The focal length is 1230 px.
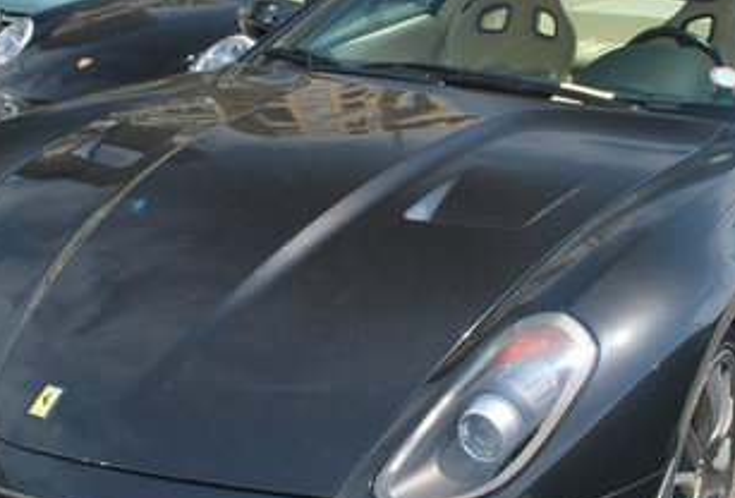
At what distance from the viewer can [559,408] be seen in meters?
2.16

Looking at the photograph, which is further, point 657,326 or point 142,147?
point 142,147

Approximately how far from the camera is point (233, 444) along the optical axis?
213 centimetres

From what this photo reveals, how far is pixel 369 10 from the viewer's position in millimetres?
3997

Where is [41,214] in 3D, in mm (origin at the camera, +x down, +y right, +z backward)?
(-78, -737, -2788)

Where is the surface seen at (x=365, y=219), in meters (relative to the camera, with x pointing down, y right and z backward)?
(-0.06, -0.01, -2.69)

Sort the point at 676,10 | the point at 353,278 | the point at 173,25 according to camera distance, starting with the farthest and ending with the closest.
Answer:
the point at 173,25 → the point at 676,10 → the point at 353,278

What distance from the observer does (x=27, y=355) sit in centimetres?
236

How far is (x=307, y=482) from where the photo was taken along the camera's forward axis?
207cm

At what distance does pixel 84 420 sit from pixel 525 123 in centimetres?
155

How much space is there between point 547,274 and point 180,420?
30.5 inches

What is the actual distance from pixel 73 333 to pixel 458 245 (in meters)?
0.81

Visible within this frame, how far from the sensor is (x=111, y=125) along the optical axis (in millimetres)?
3302

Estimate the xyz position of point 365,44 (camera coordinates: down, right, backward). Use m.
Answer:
(-0.64, -0.01, -3.88)

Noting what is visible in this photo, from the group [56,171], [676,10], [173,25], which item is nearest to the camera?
[56,171]

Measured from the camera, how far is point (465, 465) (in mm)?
2084

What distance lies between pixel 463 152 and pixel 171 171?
713mm

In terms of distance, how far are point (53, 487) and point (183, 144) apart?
120 centimetres

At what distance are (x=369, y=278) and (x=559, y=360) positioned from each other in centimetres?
45

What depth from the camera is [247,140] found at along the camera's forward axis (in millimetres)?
3118

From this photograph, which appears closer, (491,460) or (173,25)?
(491,460)

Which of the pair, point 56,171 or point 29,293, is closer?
point 29,293

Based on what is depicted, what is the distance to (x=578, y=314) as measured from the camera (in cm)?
230
